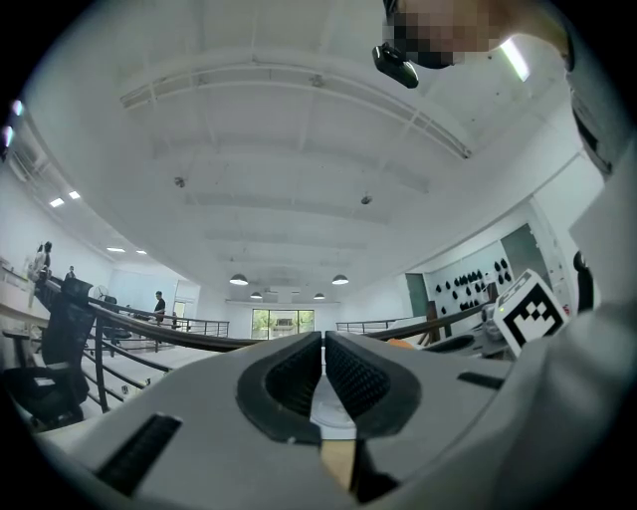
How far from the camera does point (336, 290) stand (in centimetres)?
775.1

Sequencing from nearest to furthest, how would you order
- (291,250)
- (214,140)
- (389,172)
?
(214,140)
(389,172)
(291,250)

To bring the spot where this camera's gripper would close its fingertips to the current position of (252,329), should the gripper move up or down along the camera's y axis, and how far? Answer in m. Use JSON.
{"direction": "down", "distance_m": 3.316}

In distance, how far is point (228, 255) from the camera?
511.7 centimetres

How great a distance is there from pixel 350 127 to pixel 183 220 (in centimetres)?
454.5

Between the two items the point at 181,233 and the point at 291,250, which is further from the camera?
the point at 291,250

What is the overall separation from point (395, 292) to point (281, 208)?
4.265 m

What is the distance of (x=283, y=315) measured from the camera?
21.771 ft

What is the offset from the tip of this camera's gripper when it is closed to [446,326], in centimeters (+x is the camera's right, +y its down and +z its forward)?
(117.4, 61.2, 95.8)

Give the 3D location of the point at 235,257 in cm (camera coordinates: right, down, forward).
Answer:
(-315.3, 10.8, 524.5)

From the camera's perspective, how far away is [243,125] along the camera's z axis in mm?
1725

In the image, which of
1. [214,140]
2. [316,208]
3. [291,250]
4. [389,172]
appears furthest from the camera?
[291,250]

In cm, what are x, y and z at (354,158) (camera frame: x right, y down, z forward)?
(64.8, -173.6, 241.3)

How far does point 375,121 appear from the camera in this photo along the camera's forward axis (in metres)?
1.730

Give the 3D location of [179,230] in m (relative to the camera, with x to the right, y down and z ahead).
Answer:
(-3.783, -0.655, 3.193)

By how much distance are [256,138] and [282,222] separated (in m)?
2.249

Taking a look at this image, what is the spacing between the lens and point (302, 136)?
6.645 ft

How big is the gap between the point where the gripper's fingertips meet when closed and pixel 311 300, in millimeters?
7489

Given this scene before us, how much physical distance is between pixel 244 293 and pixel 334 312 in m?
4.506

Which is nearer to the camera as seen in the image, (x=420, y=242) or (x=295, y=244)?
(x=420, y=242)

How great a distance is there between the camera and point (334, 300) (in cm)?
751.8

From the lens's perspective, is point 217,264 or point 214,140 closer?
point 214,140

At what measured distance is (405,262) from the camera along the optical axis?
12.711 ft

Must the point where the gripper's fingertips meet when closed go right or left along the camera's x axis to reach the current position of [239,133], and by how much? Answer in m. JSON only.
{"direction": "left", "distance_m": 1.277}

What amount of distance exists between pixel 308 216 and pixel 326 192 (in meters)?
0.892

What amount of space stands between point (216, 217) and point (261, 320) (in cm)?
488.5

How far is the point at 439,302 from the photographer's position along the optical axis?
4.066 metres
